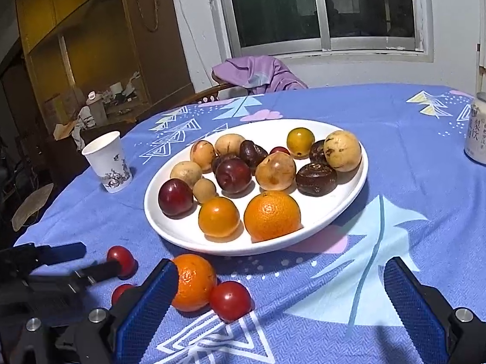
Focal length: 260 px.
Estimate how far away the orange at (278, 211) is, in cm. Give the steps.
True size ≈ 4.7 cm
Edges: (243, 223), (298, 206)
Size in pixels = √((298 - 243)² + (223 - 206)²) = 58 px
Depth = focal length × true size / size in pixels = 260 × 4.7 / 58 = 21.1 cm
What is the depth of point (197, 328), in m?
0.173
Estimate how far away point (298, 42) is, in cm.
132.9
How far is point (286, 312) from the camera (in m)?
0.176
